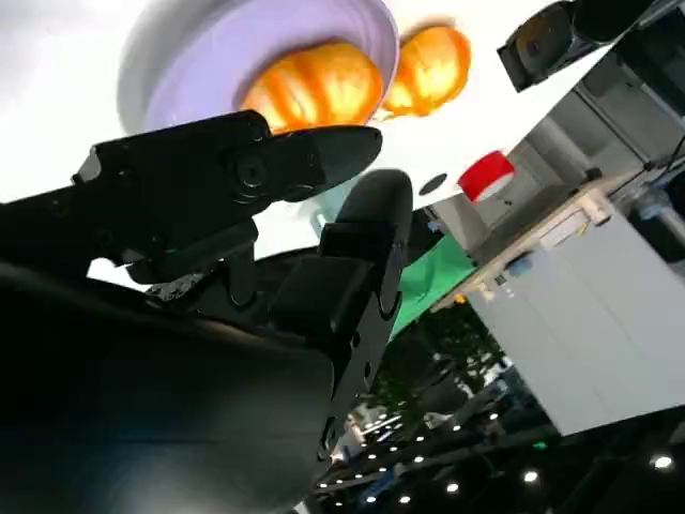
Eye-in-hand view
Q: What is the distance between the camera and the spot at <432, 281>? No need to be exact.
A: 118 cm
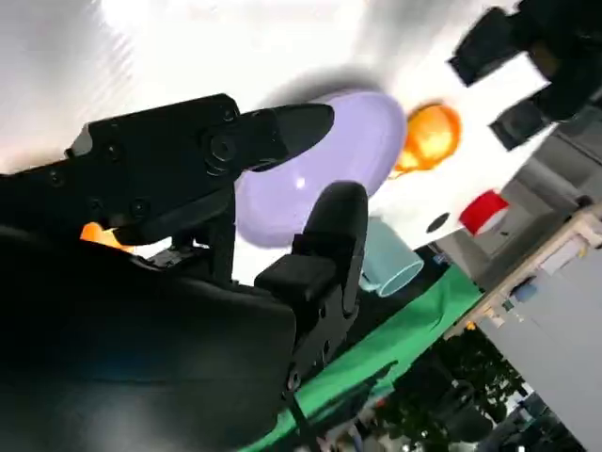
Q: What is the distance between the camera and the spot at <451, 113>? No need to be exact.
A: 40 cm
